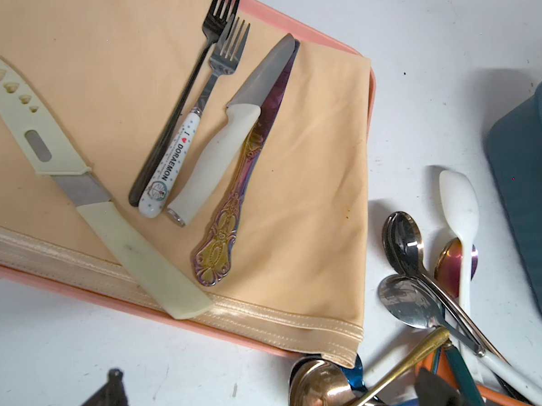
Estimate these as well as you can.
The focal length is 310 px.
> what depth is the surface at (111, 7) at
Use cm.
About 25.7 centimeters.
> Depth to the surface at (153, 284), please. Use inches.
About 7.7 inches.
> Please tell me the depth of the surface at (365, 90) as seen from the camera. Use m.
About 0.280 meters.
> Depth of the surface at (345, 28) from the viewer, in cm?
About 32.8 centimeters.
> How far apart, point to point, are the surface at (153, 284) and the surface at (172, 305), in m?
About 0.018 meters.
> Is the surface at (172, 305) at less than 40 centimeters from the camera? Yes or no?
Yes.
